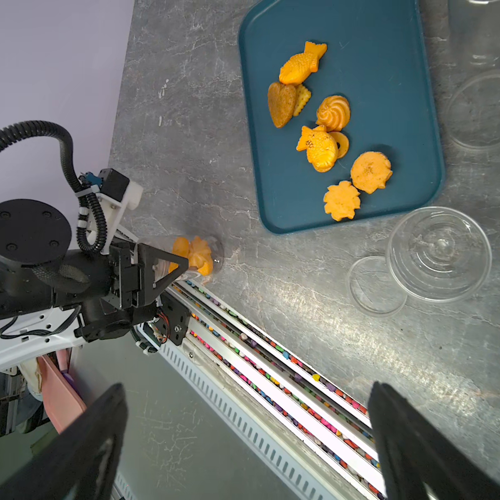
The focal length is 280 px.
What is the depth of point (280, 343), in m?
0.40
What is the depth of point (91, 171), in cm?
65.0
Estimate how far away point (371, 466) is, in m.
0.34
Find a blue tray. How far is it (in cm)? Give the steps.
Location: (374, 66)
Opposite edges: (248, 120), (431, 93)
Apparent span = sqrt((431 - 248)^2 + (120 - 93)^2) = 185 px
Actual span: about 22.6 cm
Depth = focal length * actual span / apparent span = 280 * 22.6 / 185 = 34.2 cm
